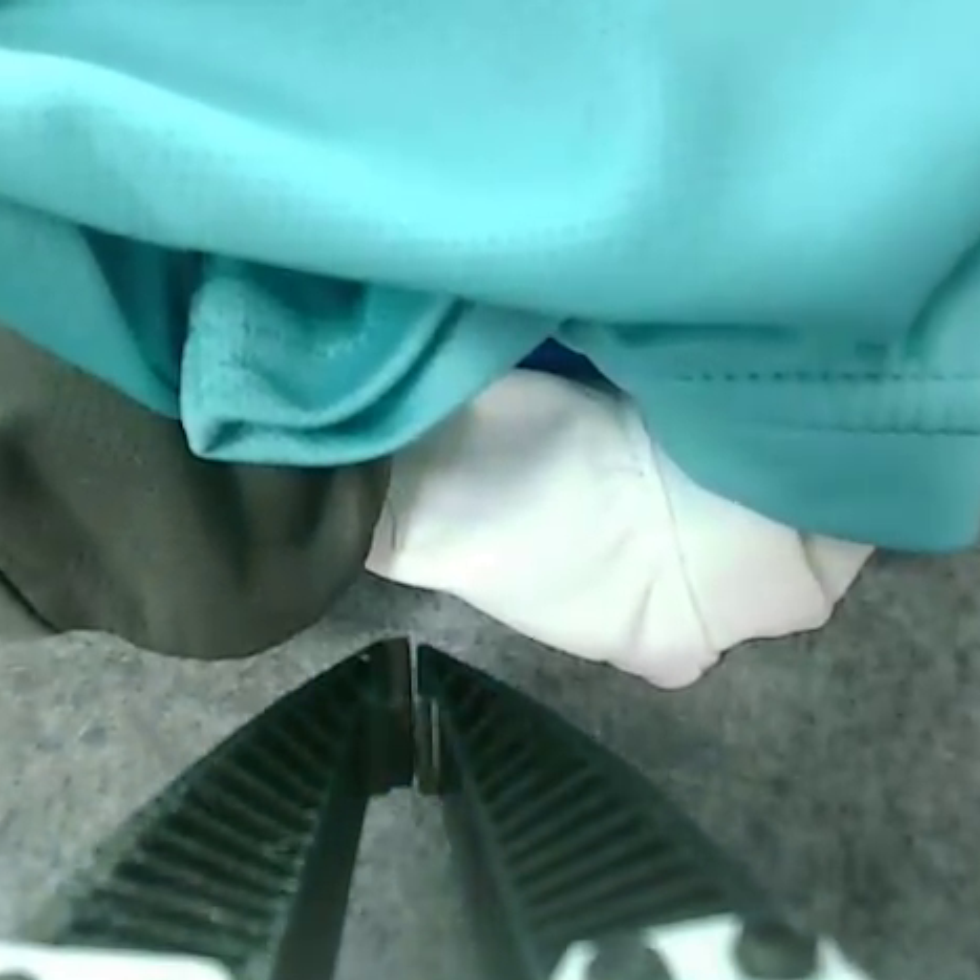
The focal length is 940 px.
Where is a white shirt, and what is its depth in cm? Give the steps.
Location: (605, 555)
Opposite edges: (571, 652), (656, 449)
Size in the image = √((656 - 571)² + (652 - 449)²) = 220 px
True size ≈ 3.5 cm
Depth = focal length × true size / size in the image = 940 × 3.5 / 220 = 15.0 cm
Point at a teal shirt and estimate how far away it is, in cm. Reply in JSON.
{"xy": [527, 192], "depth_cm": 8.1}
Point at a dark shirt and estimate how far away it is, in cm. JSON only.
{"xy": [110, 523], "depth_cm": 11.6}
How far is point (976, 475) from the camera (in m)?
0.138
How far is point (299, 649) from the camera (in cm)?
15.8
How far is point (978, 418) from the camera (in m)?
0.131
